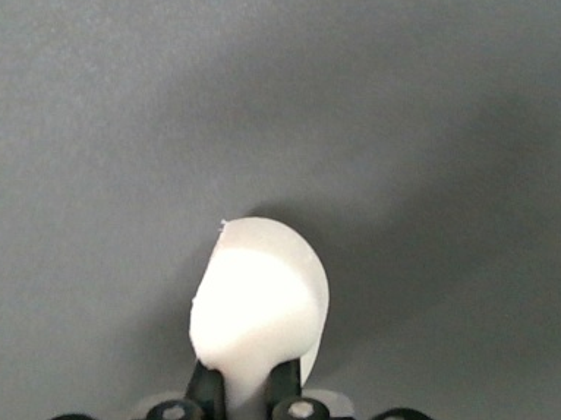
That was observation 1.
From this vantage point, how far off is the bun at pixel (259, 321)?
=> 145mm
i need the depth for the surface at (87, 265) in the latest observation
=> 177mm
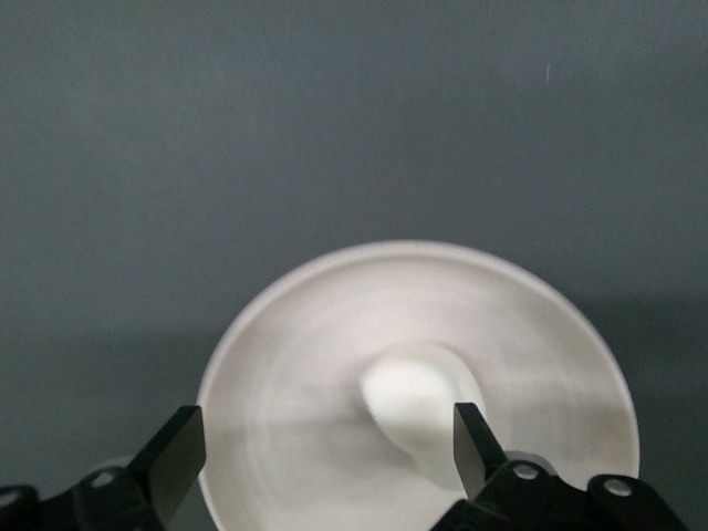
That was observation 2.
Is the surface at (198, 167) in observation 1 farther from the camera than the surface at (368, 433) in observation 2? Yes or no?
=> no
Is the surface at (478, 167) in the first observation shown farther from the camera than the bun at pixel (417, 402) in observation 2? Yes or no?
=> no
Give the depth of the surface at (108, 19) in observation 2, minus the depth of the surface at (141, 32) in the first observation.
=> 41mm
